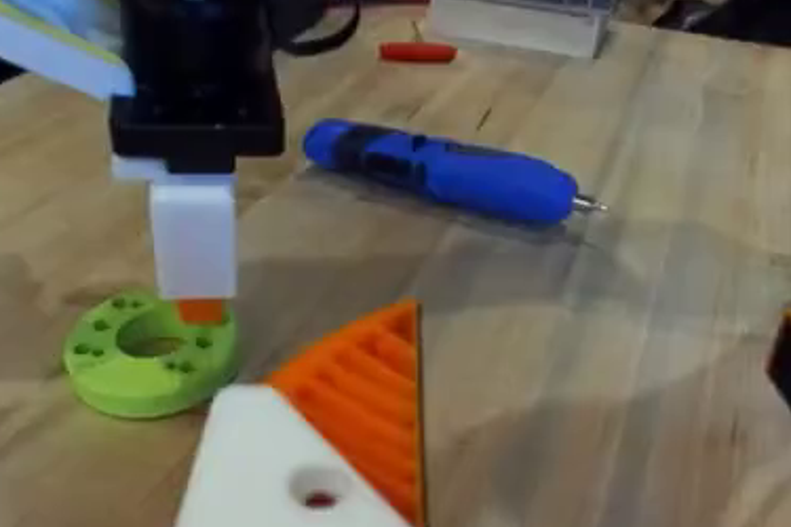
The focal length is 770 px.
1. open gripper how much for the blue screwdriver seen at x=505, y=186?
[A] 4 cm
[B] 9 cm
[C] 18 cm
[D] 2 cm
A
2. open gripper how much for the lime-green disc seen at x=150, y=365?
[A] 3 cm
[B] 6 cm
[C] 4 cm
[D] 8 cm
D
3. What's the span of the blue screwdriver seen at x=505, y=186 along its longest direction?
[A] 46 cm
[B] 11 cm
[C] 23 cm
C
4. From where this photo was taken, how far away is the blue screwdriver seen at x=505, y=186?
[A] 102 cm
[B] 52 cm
B
